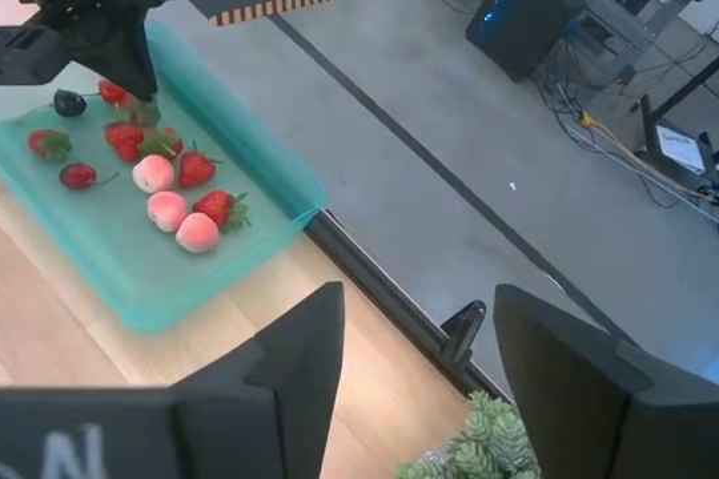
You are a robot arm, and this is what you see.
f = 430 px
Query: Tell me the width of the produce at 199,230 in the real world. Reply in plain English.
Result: Roughly 0.032 m.
